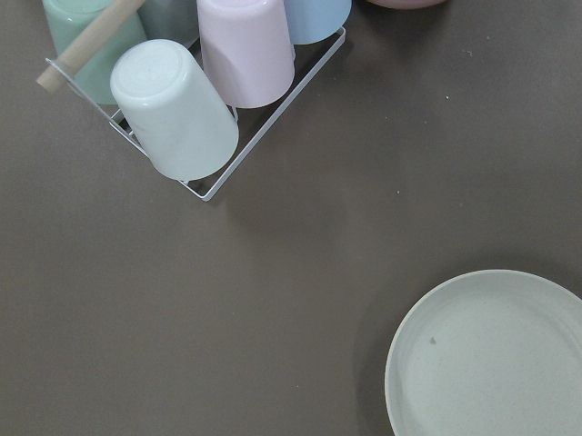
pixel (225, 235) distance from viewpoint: 0.412m
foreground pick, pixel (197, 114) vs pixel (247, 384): Pixel (197, 114)
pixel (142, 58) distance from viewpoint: 0.273m
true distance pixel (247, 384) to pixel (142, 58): 0.282m
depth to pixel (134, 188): 0.427m
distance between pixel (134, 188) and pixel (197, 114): 0.173m
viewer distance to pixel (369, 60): 0.438m
